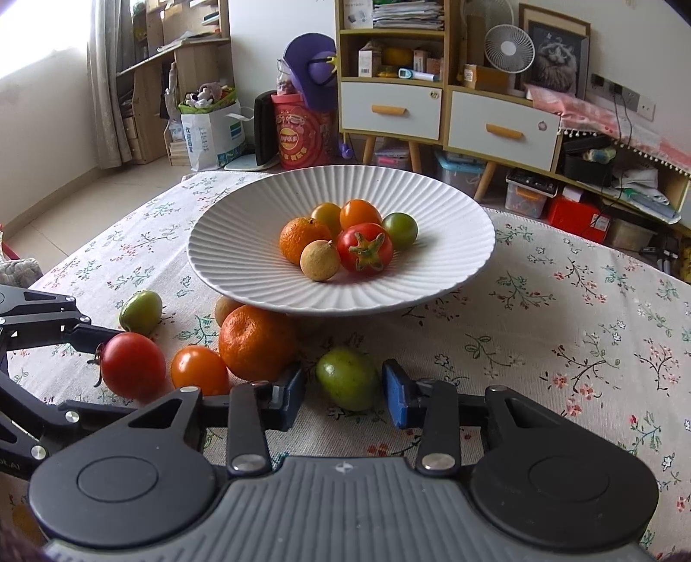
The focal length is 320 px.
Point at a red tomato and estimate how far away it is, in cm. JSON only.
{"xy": [366, 248], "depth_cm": 19.0}
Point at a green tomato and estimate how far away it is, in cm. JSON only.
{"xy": [401, 227], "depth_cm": 21.0}
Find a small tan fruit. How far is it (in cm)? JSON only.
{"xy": [320, 262], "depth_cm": 19.0}
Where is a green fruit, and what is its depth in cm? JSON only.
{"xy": [346, 373], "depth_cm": 13.8}
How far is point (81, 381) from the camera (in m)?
0.16
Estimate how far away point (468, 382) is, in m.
0.16
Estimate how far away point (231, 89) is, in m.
1.28
